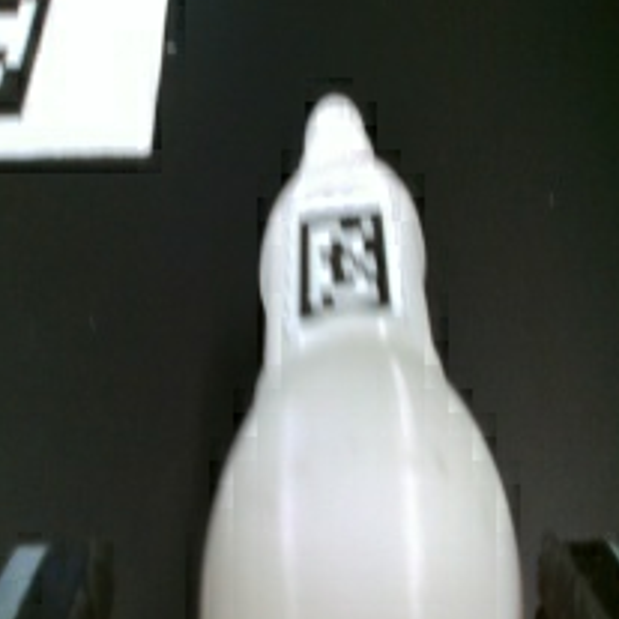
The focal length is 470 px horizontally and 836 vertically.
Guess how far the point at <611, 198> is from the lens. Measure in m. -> 0.170 m
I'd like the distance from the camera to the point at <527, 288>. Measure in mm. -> 156 mm
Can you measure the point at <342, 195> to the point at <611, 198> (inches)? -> 4.6 in
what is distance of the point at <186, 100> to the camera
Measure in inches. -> 7.2 in
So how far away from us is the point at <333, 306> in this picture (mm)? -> 96 mm
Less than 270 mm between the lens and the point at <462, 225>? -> yes
